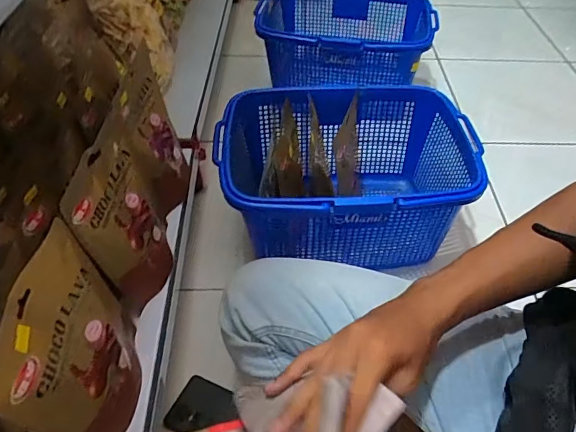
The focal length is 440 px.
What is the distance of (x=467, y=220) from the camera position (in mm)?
839

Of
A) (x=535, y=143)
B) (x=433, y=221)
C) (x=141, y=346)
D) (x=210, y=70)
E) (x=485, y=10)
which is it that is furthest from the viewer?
(x=485, y=10)

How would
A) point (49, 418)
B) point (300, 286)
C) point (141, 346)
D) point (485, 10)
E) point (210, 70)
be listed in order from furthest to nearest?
point (485, 10), point (210, 70), point (141, 346), point (300, 286), point (49, 418)

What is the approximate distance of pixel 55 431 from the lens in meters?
0.407

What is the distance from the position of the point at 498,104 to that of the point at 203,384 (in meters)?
1.236

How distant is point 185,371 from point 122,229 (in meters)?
0.286

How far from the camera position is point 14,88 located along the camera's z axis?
67.1 cm

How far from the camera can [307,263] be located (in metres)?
0.599

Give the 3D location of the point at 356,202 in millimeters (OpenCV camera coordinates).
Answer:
(96, -19, 598)

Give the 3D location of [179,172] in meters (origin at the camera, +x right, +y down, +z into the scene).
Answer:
(-0.182, -0.073, 0.758)

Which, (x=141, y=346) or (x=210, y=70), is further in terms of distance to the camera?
(x=210, y=70)

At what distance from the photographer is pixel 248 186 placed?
90.7 centimetres

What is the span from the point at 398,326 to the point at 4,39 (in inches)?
26.20

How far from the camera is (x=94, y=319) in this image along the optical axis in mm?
463

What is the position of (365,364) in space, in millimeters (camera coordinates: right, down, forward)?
(62, 117, 340)

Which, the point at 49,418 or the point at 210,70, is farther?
the point at 210,70

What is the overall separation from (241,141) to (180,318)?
340 millimetres

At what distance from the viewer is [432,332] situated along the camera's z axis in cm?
38.9

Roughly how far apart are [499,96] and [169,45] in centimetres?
101.0

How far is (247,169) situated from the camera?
2.887 ft

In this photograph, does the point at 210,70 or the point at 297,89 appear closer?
the point at 297,89

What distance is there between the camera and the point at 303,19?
1155mm

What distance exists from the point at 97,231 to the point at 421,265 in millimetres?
524
